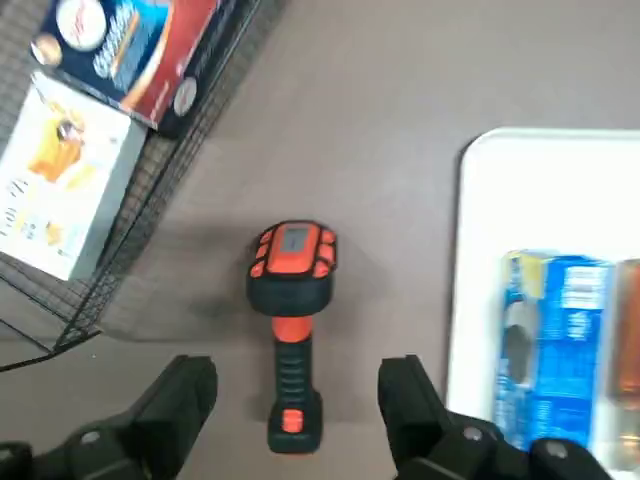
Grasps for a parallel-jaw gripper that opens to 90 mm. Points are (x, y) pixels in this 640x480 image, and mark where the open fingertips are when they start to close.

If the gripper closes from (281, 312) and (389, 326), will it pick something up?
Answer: No

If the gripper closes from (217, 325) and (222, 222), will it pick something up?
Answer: No

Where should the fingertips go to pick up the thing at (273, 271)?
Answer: [[237, 273], [344, 291]]

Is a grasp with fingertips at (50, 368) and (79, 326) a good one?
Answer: No

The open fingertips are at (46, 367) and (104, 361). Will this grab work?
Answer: No

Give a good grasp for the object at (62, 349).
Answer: [[62, 309], [101, 350]]

